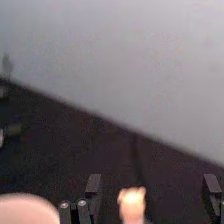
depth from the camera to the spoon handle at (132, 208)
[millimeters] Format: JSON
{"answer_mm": 194}
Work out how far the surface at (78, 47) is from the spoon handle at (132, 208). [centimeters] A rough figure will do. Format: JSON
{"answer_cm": 46}
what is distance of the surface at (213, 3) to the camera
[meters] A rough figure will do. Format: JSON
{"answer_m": 0.36}
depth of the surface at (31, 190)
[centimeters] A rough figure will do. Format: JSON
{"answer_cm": 42}
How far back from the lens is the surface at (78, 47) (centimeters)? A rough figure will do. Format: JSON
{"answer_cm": 58}
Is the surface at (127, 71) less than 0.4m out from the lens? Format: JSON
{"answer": false}
